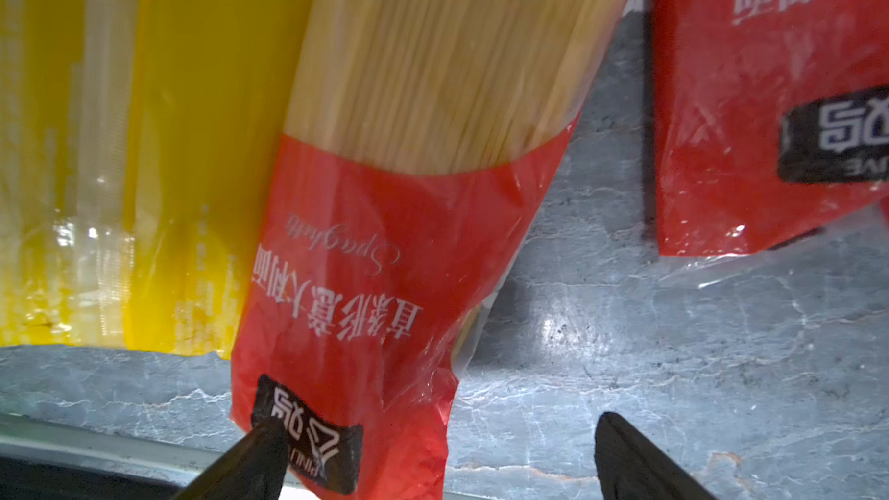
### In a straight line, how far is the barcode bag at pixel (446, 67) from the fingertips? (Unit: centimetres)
9.3 cm.

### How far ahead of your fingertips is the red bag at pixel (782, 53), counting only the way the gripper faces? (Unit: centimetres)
3.8 cm.

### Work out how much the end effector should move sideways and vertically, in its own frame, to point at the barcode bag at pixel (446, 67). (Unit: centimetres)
0.1 cm to the right, 9.0 cm up.

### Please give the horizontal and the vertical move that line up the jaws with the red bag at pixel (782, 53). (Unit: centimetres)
9.1 cm to the right, 9.3 cm up.

